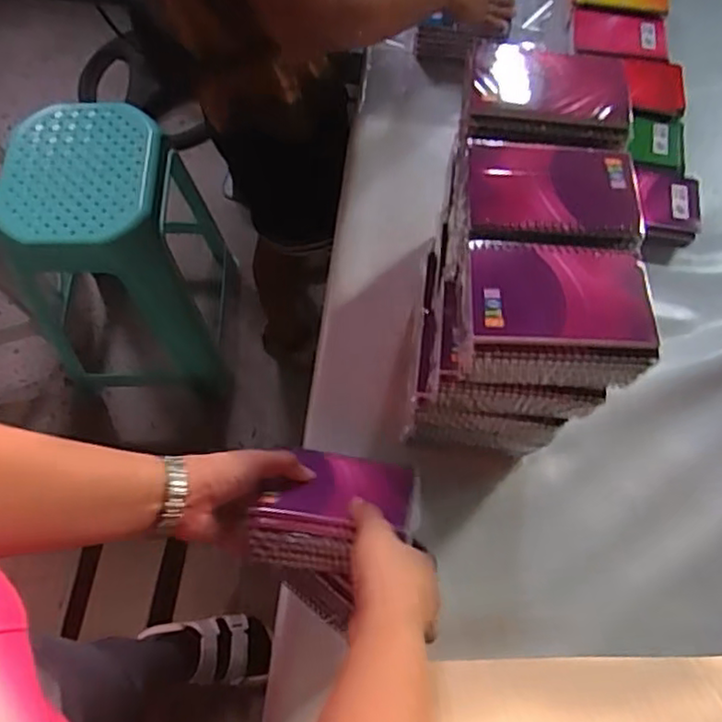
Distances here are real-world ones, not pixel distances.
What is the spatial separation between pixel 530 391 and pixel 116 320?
155.4 cm

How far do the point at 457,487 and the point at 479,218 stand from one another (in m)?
0.307

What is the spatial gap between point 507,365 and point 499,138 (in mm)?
197

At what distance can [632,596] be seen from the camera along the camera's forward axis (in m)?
0.644

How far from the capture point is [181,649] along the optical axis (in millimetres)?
1077

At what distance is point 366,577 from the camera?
0.434 metres

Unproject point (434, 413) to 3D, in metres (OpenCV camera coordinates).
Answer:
(0.065, 0.046, 0.575)

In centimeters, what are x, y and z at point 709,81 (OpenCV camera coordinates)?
(49.9, -40.0, 93.3)

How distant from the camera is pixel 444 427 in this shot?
606mm

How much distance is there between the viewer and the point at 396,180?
0.876 m

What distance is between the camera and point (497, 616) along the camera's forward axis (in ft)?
2.094

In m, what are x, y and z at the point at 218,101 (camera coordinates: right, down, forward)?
(-0.200, -0.365, 0.918)

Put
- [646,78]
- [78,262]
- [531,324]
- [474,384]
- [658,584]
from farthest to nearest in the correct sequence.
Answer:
[78,262] → [646,78] → [658,584] → [474,384] → [531,324]

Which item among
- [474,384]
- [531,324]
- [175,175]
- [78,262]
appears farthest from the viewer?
[175,175]

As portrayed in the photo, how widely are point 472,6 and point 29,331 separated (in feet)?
3.968

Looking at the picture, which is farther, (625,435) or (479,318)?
(625,435)

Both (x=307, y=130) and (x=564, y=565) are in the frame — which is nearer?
(x=564, y=565)

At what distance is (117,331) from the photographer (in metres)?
1.701

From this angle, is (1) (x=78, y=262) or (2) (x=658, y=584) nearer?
(2) (x=658, y=584)

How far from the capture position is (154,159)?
3.803ft

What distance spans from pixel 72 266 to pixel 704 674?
1.040m

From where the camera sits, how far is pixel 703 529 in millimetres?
678

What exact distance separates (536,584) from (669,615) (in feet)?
0.418
